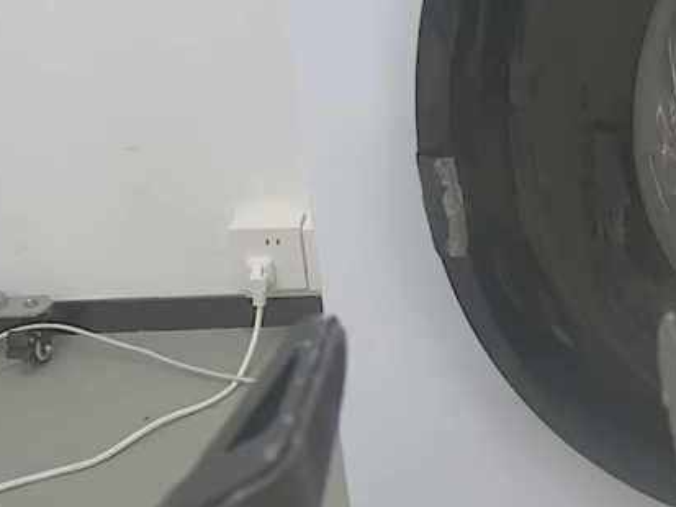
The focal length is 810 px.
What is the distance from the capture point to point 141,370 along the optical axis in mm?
1174

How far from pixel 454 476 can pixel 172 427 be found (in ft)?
2.049

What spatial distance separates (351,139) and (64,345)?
96.8 cm

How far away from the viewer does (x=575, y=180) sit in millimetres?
361

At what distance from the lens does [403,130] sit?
0.381 metres

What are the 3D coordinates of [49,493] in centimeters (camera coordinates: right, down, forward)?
(-31.5, 26.8, 96.7)

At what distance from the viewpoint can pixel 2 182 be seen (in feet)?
3.835

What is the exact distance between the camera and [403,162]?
15.32 inches

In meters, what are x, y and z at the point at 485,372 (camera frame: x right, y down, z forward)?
(0.081, 0.066, 0.440)

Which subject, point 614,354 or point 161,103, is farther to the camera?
point 161,103

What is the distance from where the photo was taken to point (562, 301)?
38.3 centimetres

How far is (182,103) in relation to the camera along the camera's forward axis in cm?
107.9

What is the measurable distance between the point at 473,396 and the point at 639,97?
19.2 centimetres

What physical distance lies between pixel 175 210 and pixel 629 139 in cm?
87.5

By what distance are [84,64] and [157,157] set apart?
5.49 inches

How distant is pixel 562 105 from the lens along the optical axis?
0.347 meters

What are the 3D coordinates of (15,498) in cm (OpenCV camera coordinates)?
(-35.2, 27.4, 97.2)

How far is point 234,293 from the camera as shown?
1.220 m

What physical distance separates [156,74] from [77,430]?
1.478 feet
